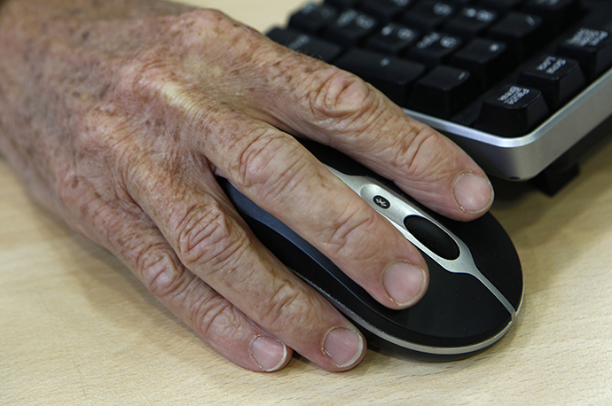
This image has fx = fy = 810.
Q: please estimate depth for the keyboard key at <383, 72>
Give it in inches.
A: 11.4 inches
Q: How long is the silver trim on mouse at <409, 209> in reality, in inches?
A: 2.9 inches
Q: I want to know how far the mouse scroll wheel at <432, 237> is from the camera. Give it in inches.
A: 9.7 inches
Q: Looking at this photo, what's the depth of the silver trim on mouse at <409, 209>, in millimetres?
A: 251 millimetres
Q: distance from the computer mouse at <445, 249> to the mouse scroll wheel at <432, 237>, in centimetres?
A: 0.6 centimetres
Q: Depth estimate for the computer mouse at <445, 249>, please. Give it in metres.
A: 0.245 metres
